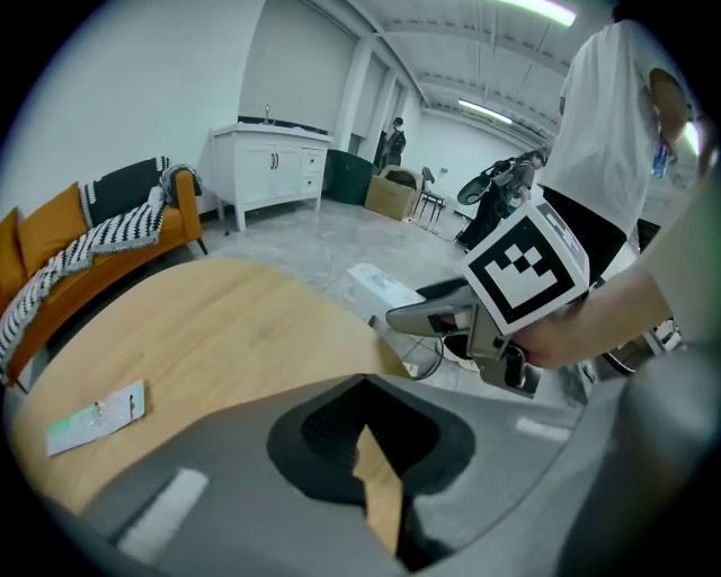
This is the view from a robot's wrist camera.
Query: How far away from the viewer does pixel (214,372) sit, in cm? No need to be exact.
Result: 13 cm.
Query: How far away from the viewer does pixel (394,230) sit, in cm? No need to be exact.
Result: 188 cm.
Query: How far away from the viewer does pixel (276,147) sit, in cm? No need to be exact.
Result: 101 cm.
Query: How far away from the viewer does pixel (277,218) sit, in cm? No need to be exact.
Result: 148 cm.
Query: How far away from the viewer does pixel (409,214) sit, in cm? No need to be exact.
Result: 245 cm.
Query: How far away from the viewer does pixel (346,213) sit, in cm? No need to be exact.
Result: 195 cm.
